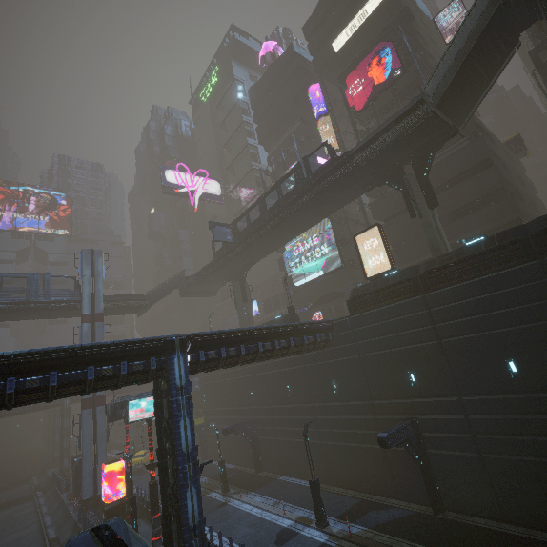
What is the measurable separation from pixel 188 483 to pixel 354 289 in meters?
16.4

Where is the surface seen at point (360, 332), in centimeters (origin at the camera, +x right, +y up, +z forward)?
(638, -423, 2234)

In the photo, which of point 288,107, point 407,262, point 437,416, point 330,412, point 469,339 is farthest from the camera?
point 288,107

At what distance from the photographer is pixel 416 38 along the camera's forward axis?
1234 inches

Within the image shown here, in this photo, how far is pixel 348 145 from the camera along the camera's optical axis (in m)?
51.7

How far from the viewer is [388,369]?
2081 centimetres

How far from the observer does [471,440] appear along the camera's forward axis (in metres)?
16.7

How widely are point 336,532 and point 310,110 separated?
163 feet

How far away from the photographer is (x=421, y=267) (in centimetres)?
1998

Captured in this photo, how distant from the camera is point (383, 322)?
20.9 m

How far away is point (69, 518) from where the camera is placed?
30.2 m

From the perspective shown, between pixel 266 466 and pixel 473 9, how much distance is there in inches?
1555

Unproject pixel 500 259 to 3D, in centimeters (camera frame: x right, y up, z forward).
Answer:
(1213, 77, 1613)

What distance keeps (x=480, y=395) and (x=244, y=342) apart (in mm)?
13474

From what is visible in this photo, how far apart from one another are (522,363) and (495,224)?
1500cm

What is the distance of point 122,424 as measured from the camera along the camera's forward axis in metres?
60.7

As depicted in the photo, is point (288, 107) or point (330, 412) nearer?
point (330, 412)

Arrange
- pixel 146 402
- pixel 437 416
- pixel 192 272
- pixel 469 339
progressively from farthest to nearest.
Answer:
pixel 192 272
pixel 146 402
pixel 437 416
pixel 469 339

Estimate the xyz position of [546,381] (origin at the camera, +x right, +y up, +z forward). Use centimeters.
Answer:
(1297, -510, 1450)

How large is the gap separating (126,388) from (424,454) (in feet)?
182

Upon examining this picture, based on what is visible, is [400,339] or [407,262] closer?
[400,339]

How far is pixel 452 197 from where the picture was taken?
2754cm

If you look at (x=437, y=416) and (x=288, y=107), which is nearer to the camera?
(x=437, y=416)
